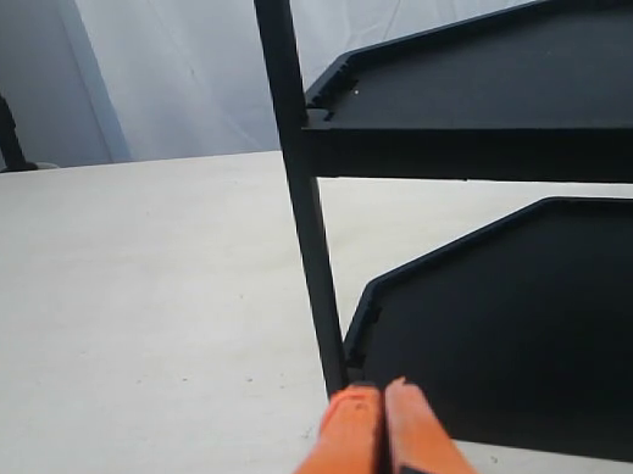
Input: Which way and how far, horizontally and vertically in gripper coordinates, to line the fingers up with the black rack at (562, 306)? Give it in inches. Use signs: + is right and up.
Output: (5.0, -4.0)
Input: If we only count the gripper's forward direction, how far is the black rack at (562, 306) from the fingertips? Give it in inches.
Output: 11.0
